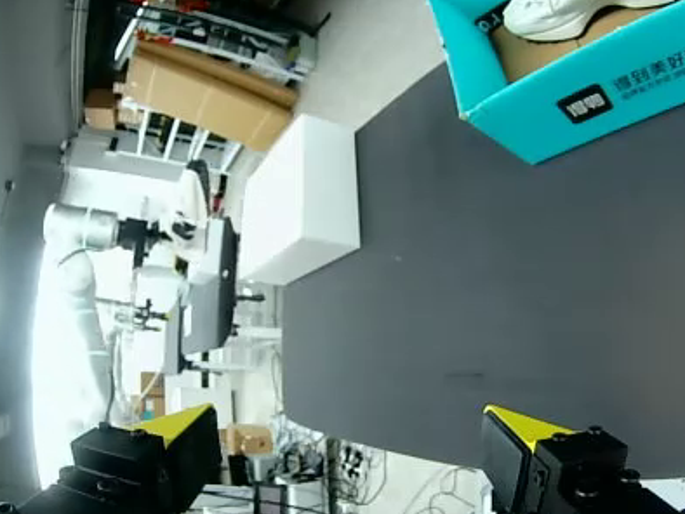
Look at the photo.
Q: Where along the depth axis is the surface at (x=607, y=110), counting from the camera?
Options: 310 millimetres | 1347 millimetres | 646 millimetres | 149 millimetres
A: 310 millimetres
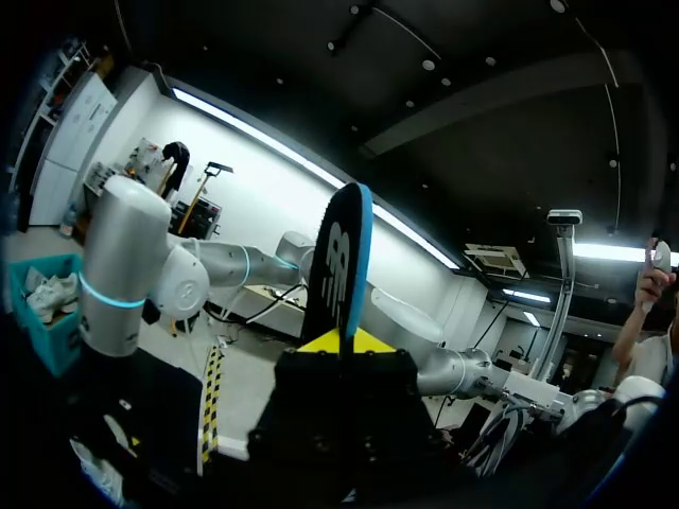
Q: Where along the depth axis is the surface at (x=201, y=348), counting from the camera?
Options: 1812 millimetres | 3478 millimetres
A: 1812 millimetres
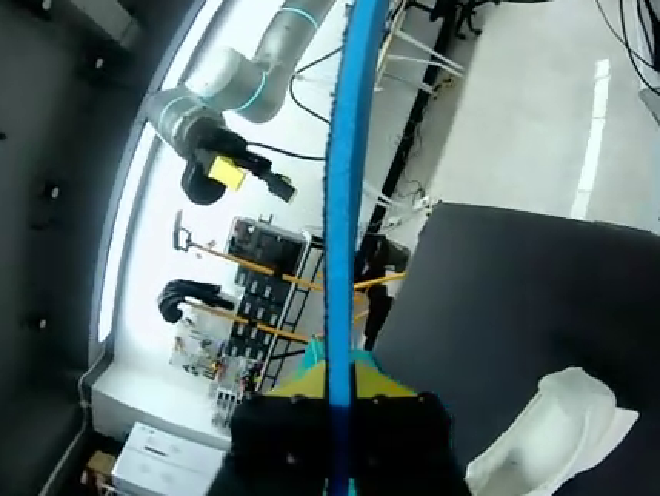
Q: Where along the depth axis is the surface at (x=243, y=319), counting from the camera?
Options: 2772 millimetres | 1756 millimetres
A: 2772 millimetres
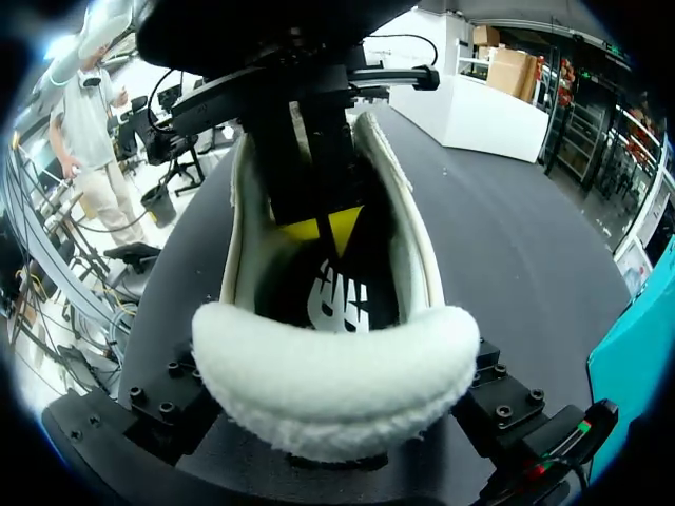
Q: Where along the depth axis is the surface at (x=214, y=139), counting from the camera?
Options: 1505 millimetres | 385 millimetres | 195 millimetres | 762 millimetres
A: 1505 millimetres
